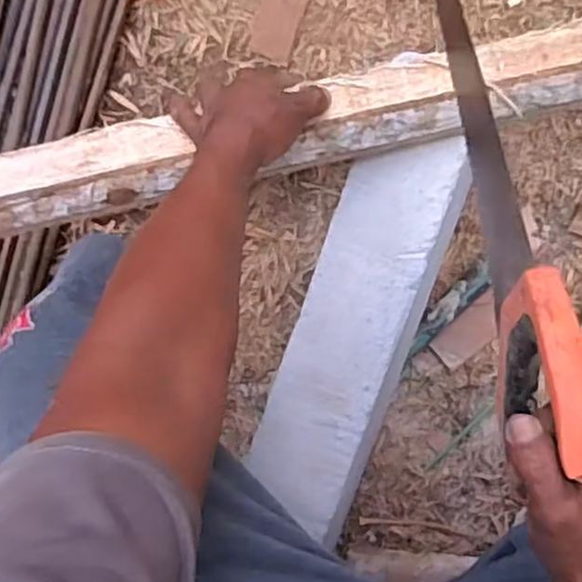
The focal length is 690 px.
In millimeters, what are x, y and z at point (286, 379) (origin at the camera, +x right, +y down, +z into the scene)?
(-1, 90, 669)

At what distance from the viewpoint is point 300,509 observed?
64.0 centimetres

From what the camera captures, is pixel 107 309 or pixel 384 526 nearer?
pixel 107 309

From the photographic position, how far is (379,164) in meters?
0.664

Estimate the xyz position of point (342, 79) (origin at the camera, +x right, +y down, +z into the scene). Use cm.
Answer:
(4.9, -17.7, 62.6)

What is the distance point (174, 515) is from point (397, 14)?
0.826 m

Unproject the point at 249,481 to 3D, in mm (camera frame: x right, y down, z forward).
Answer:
(-27, 136, 478)

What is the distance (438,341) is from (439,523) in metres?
0.238

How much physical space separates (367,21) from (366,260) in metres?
0.430

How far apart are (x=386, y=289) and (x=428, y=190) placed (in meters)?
0.100

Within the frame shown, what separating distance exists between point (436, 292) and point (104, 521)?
69.1cm

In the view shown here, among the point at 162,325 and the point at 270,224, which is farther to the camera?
the point at 270,224

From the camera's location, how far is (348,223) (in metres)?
0.671

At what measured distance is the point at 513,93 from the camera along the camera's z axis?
0.624 meters

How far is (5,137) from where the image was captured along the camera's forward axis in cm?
91.8

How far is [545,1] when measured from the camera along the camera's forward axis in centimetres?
94.5

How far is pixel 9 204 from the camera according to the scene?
63.3 cm

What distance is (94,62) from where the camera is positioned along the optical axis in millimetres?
935

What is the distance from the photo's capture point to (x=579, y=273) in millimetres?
890

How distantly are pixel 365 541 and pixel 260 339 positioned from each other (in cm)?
29.6
